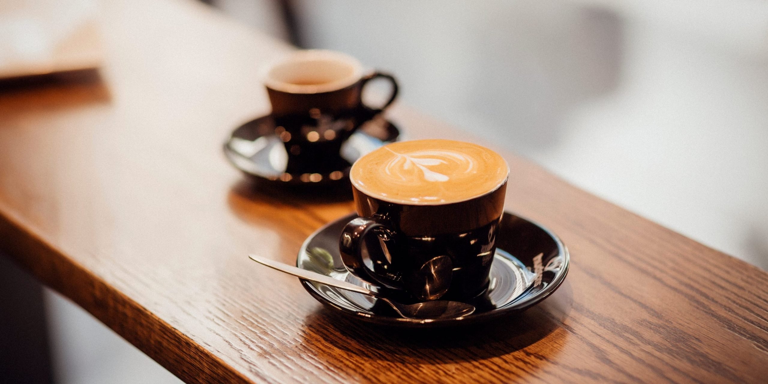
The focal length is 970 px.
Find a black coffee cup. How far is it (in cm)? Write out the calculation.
Pixel: (424, 243)
Edges: (339, 247), (494, 242)
Apparent span = √((494 - 339)² + (247 - 242)²) = 155 px
Real span ≈ 7.9 cm
Depth = focal length · real span / apparent span = 970 · 7.9 / 155 = 49.4 cm
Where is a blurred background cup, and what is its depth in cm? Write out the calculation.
Pixel: (319, 107)
Edges: (298, 173), (336, 51)
Apparent span = √((336 - 298)² + (173 - 51)²) = 128 px
Real span ≈ 9.0 cm
Depth = focal length · real span / apparent span = 970 · 9.0 / 128 = 68.2 cm
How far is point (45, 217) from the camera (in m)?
0.645
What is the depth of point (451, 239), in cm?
49.1
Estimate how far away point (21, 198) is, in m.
0.673
